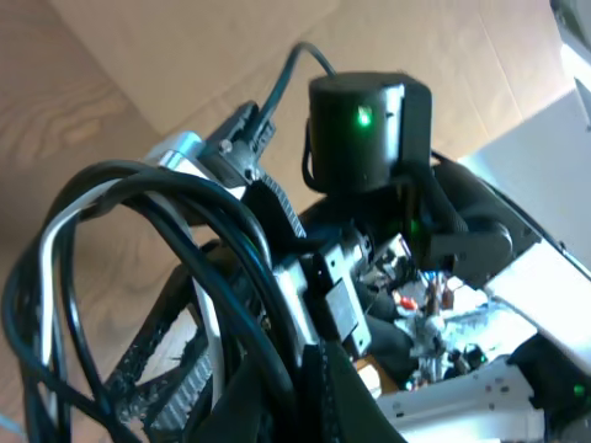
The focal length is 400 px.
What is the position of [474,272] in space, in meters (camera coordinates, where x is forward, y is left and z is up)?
(0.245, -0.111, -0.032)

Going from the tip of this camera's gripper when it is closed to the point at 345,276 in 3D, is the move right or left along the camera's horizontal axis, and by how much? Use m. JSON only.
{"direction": "right", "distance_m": 0.023}

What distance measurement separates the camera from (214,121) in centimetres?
83.1

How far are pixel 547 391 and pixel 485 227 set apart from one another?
22.3 centimetres

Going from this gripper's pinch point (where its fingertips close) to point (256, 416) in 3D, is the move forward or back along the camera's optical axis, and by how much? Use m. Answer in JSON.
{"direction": "back", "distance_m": 0.033}

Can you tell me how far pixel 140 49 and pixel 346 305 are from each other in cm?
76.2

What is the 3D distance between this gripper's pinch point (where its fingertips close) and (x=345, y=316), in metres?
0.096

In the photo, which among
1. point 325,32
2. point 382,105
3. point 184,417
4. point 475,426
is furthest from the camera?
point 325,32

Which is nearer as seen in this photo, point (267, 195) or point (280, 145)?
point (267, 195)

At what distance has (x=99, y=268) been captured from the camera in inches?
19.21

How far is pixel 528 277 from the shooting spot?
26.8 cm

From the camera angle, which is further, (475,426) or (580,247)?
(580,247)

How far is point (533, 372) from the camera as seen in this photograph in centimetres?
36.9

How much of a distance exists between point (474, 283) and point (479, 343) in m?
1.693

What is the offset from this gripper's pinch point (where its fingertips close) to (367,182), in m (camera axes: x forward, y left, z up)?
(0.136, -0.041, 0.056)

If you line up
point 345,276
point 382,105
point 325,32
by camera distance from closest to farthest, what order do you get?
1. point 345,276
2. point 382,105
3. point 325,32

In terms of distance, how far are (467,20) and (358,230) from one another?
703 millimetres

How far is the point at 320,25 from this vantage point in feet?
2.461

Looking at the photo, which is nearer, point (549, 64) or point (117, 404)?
point (117, 404)

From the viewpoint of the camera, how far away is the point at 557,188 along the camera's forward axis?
3691 millimetres

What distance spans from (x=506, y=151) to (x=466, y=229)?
12.573ft

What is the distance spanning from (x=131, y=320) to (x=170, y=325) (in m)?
0.337

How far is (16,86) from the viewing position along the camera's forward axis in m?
0.537

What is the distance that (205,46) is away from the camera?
2.519ft

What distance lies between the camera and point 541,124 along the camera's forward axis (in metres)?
3.452

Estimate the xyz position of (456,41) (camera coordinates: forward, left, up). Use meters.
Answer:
(0.763, -0.310, 0.348)

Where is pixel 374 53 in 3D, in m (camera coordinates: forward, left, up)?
(0.773, -0.154, 0.326)
